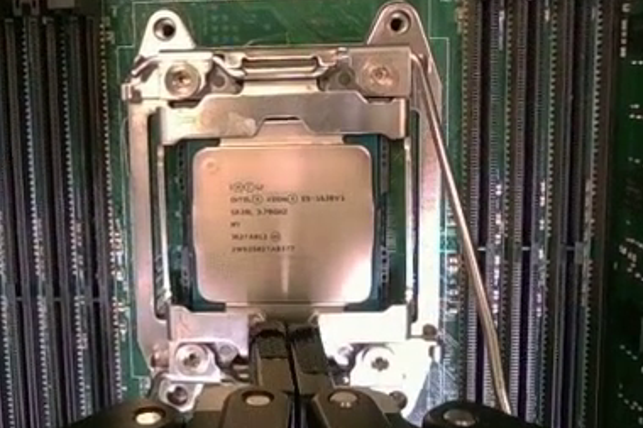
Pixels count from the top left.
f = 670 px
If the cpu @ <280, 224> were turned to face toward the thin metal lever @ <472, 269>, which way would it face in the image, right or left?
=> right
In 'from the camera, the cpu @ <280, 224> is on the ___ of the thin metal lever @ <472, 269>', which option is incorrect, left or right?
=> right
